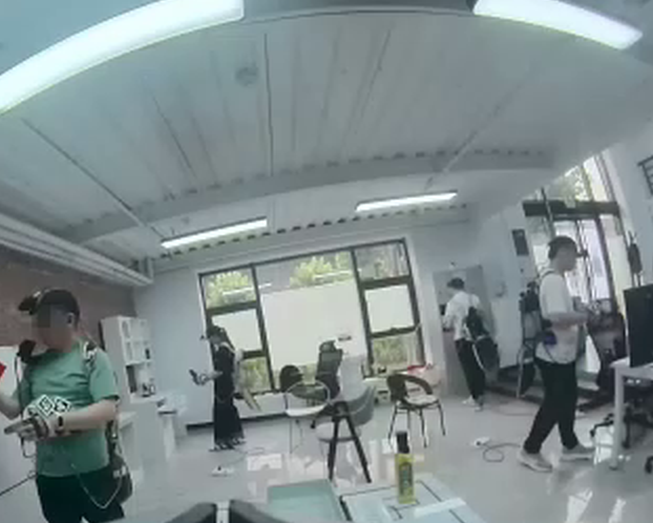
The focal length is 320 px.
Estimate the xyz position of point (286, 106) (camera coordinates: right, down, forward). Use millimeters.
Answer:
(-239, -1134, 2327)

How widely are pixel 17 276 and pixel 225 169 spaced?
7.081ft

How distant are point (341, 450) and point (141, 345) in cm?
290.3

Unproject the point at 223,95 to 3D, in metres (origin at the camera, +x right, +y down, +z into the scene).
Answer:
(-0.607, -1.125, 2.021)

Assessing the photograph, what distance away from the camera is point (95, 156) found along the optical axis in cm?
202.9

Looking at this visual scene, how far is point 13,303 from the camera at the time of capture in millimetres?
1841

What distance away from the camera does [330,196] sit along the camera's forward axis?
4.056 m

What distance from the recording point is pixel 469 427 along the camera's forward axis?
3.039m

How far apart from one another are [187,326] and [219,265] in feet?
3.151

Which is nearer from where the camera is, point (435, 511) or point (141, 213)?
point (435, 511)

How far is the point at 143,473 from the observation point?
7.827 feet

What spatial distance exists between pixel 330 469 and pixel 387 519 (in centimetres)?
186.6

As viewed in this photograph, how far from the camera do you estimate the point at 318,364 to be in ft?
13.885

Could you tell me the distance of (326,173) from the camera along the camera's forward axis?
10.873 ft

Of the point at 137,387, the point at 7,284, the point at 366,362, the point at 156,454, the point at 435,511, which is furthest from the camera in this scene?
the point at 366,362

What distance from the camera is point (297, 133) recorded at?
8.811 ft

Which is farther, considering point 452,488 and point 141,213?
point 141,213
